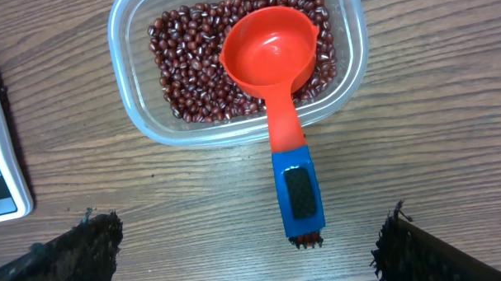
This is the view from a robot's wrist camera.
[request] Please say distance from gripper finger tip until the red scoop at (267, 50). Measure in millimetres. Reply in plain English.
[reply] Right now, the red scoop at (267, 50) is 145 millimetres from the gripper tips.
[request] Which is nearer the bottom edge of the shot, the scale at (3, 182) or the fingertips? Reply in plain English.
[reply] The fingertips are closer to the bottom edge than the scale at (3, 182).
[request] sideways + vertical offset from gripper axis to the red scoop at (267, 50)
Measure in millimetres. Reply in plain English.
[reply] The in-plane displacement from the gripper axis to the red scoop at (267, 50) amounts to 10 millimetres right and 43 millimetres up.
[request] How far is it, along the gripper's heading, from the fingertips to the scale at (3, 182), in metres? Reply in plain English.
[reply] The axial distance from the jaws to the scale at (3, 182) is 0.149 metres.
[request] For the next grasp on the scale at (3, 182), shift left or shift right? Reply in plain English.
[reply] Relative to my fingers, the scale at (3, 182) is on my left.
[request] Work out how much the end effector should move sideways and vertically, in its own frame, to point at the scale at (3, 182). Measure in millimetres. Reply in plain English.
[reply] Aligning the claw with the scale at (3, 182) in the gripper frame takes 253 millimetres left and 88 millimetres down.
